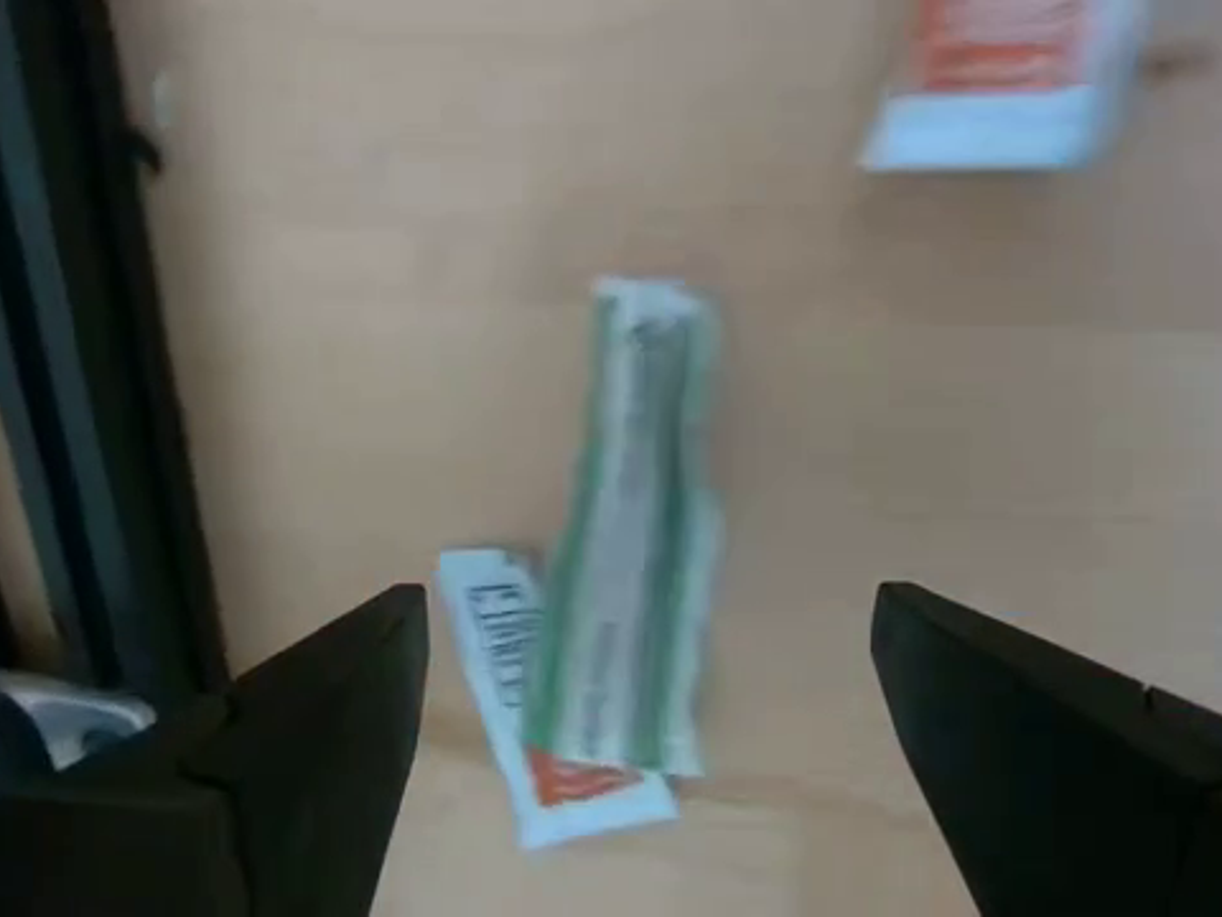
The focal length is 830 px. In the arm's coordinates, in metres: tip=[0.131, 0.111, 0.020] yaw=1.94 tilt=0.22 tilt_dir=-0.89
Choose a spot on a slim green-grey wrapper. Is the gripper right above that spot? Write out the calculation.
Slim green-grey wrapper: at (627, 520)
Going straight down, the gripper lands at: (672, 493)
Error right in the image ≈ -0.008 m
Error up in the image ≈ -0.006 m
Image right, in the arm's axes = (cos(yaw), sin(yaw)) = (cos(1.94), sin(1.94)) = (-0.361, 0.933)
Image up, in the arm's axes = (-sin(yaw), cos(yaw)) = (-0.933, -0.361)
Move = error right · image right + error up · image up = -0.008 · (-0.361, 0.933) + (-0.006) · (-0.933, -0.361) = (0.008, -0.005) m
New position = tip + move = (0.131, 0.111) + (0.008, -0.005) = (0.139, 0.106) m
Length of the move = √(0.008² + (-0.005)²) = 0.009 m
Lined up (within 0.02 m)? 0.009 < 0.02, so yes
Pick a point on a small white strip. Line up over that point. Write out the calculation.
Small white strip: at (515, 689)
Going straight down, the gripper lands at: (672, 493)
Error right in the image ≈ -0.028 m
Error up in the image ≈ -0.042 m
Image right, in the arm's axes = (cos(yaw), sin(yaw)) = (cos(1.94), sin(1.94)) = (-0.361, 0.933)
Image up, in the arm's axes = (-sin(yaw), cos(yaw)) = (-0.933, -0.361)
Move = error right · image right + error up · image up = -0.028 · (-0.361, 0.933) + (-0.042) · (-0.933, -0.361) = (0.049, -0.011) m
New position = tip + move = (0.131, 0.111) + (0.049, -0.011) = (0.180, 0.100) m
Length of the move = √(0.049² + (-0.011)²) = 0.050 m
Already lined up (within 0.02 m)? 0.050 ≥ 0.02, so no
